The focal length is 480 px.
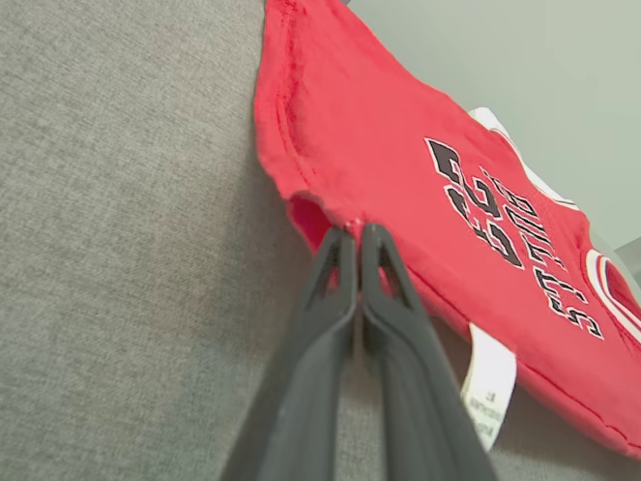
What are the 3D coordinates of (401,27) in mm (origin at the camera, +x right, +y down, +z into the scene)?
(128, -334, 716)

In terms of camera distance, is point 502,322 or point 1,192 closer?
point 1,192

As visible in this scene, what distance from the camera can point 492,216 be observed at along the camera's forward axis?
0.319 metres

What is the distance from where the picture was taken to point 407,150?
0.282 meters

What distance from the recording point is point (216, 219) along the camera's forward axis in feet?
0.578

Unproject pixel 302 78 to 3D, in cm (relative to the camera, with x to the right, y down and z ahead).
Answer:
(-0.9, -8.5, 24.2)

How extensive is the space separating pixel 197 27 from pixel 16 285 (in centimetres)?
15.4

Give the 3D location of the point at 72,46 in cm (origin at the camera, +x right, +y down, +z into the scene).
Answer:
(-9.1, -7.1, 17.0)

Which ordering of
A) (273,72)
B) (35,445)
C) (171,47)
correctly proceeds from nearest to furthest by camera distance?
1. (35,445)
2. (171,47)
3. (273,72)

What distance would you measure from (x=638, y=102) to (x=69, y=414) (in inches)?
39.46

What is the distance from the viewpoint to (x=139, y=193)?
16.1 cm

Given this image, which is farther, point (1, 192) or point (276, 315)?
point (276, 315)

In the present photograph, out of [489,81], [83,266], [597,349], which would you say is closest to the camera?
[83,266]

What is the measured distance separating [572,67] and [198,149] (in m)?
0.799

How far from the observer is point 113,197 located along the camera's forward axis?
0.154 m

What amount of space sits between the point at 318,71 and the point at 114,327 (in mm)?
184

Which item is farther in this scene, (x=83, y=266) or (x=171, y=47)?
(x=171, y=47)

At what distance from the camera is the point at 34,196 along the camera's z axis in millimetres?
138

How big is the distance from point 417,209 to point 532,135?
759mm

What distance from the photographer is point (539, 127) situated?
0.867 m

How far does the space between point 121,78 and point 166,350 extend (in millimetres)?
104

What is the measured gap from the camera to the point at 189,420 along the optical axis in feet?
0.463

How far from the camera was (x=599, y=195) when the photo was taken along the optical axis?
3.327 ft
